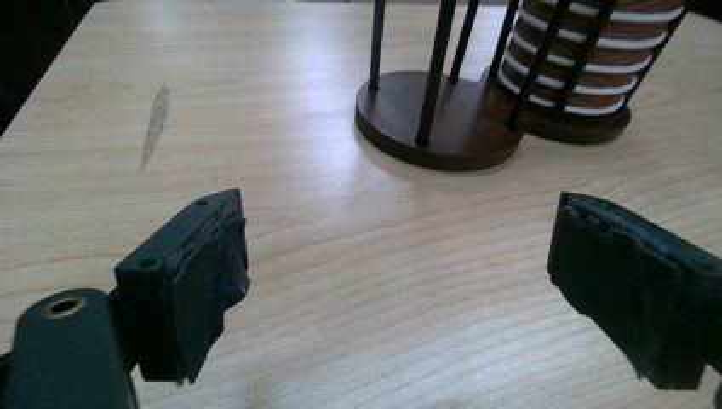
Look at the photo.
**What distance separates pixel (x=222, y=176) from the camera, in centimeters?**
That's 18.8cm.

**Work out how far pixel (x=222, y=176) is from pixel (x=460, y=309). (Unit: centimeters)**
Around 13.0cm.

**How far does pixel (x=164, y=133) sit from pixel (x=269, y=353), in centimeters?**
Close to 15.0cm.

**Say the depth of pixel (x=222, y=87). (Unit: centimeters)**
It's 25.6cm away.

**farther from camera: pixel (x=341, y=116) or pixel (x=460, y=309)?**
Pixel (x=341, y=116) lies farther out.

**Camera distance of pixel (x=269, y=353), in centimeters?**
Around 12.4cm.

**From this vantage point, how far off is pixel (x=164, y=133), in centimeters?**
Close to 21.1cm.

**Find the distance between pixel (x=341, y=116) and pixel (x=600, y=36). (Unit: centimeters)**
About 15.6cm apart.

